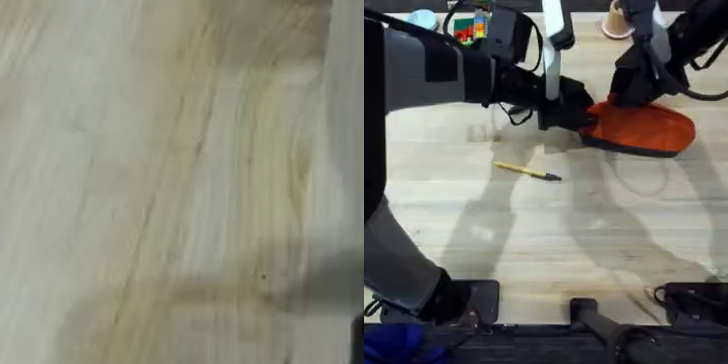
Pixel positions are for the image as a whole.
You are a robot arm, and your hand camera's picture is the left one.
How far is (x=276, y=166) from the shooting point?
0.291 metres

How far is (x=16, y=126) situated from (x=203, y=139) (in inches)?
3.16

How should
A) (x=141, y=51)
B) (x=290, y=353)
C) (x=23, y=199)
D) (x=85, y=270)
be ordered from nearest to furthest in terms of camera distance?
(x=290, y=353), (x=85, y=270), (x=23, y=199), (x=141, y=51)

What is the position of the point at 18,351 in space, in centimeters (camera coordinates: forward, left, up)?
(27.4, 5.9, -6.3)

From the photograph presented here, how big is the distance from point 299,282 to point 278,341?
25 millimetres

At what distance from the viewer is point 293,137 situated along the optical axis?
296 millimetres

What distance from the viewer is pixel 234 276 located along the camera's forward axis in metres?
0.271

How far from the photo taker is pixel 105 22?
344 mm

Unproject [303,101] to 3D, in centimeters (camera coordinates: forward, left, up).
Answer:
(30.4, -5.3, 3.5)

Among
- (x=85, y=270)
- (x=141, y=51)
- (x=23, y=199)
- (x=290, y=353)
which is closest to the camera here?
(x=290, y=353)

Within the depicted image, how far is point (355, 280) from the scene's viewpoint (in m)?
0.260

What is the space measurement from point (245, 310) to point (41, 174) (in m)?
0.105

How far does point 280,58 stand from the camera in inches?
12.50

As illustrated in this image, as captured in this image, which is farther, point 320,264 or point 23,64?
point 23,64

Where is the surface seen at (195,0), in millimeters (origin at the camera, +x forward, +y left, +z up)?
(342, -8, 84)

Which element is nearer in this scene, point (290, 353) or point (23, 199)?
point (290, 353)

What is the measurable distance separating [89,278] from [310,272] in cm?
8.5

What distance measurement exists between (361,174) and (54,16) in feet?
0.535

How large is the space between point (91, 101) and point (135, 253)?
7.7cm

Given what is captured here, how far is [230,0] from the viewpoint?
339mm

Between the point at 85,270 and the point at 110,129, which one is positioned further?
the point at 110,129

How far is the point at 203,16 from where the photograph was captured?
1.105 ft

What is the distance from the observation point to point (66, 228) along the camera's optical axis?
295mm
